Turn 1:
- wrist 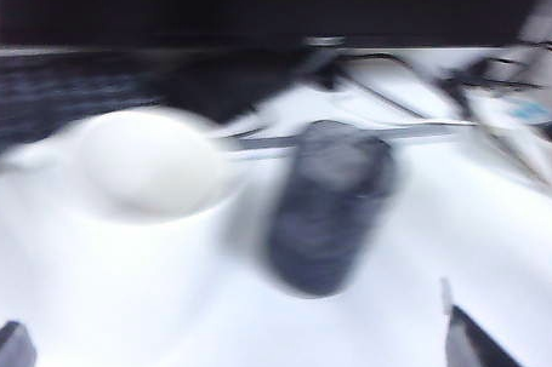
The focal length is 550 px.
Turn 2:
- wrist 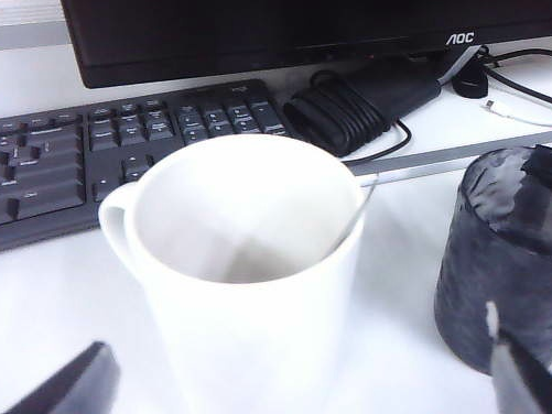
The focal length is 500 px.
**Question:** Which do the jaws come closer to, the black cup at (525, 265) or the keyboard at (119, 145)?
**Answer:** The black cup

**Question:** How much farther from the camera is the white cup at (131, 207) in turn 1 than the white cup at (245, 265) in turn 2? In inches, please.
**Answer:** 3.0 inches

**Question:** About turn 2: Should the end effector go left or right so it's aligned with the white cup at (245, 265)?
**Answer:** Left

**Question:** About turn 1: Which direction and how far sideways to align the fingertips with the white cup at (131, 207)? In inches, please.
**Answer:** 3.2 inches to the left

